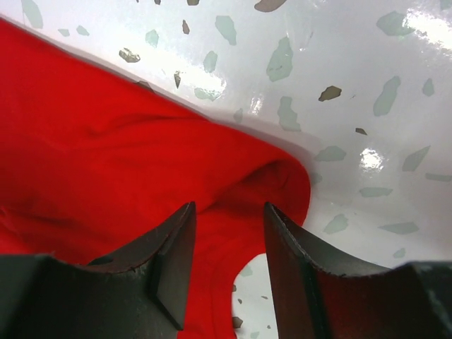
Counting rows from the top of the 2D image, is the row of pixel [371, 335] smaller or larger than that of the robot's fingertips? The row number is larger for pixel [371, 335].
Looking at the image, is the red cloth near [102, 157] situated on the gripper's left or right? Easy: left.
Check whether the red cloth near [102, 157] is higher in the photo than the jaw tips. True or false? True.
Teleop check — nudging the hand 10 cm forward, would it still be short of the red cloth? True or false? false
